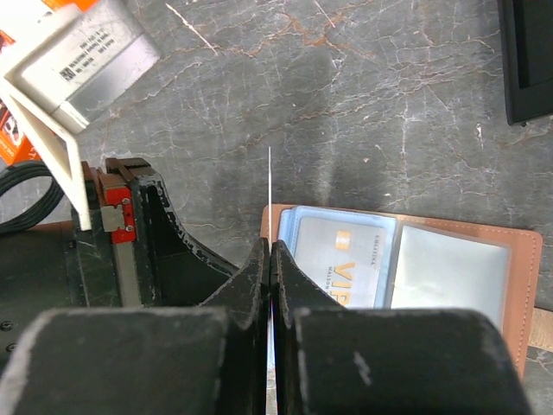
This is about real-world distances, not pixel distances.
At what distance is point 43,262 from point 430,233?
0.193 m

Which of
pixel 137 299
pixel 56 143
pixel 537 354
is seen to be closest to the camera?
pixel 56 143

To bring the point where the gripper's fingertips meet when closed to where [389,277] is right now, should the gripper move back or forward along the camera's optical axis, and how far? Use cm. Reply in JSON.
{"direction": "forward", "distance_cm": 5.4}

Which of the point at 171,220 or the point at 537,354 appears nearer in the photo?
the point at 171,220

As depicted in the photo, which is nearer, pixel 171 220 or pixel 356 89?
pixel 171 220

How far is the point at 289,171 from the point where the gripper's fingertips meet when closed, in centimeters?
9.7

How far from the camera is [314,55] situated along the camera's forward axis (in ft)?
0.754

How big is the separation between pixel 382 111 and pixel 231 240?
13.7 cm

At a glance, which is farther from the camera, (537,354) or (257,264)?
(537,354)

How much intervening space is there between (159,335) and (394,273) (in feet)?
0.628

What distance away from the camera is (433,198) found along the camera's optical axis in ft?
0.669

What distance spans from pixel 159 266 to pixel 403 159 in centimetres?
15.5

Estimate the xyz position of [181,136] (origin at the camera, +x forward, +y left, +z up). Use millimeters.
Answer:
(267, 74, 57)

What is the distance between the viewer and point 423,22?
0.206 metres

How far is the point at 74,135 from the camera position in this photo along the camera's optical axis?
11.0cm

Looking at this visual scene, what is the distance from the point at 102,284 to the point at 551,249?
222mm

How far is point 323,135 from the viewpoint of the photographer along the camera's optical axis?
227 millimetres

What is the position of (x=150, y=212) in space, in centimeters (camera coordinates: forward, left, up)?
(13.4, 4.9, -0.1)

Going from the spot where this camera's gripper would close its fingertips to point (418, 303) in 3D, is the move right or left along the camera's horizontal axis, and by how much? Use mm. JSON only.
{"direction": "right", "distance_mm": 86}

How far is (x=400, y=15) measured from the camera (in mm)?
211

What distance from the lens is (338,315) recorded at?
3.4 cm

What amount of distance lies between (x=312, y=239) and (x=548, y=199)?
5.17 inches

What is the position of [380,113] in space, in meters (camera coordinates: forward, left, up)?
(0.215, -0.067, 0.060)

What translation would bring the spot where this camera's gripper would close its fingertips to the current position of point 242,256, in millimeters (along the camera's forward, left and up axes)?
(99, 22, -17)

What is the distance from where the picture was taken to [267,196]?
241 millimetres

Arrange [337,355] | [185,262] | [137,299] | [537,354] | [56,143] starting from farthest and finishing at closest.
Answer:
[537,354]
[185,262]
[137,299]
[56,143]
[337,355]

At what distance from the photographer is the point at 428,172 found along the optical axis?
205 mm
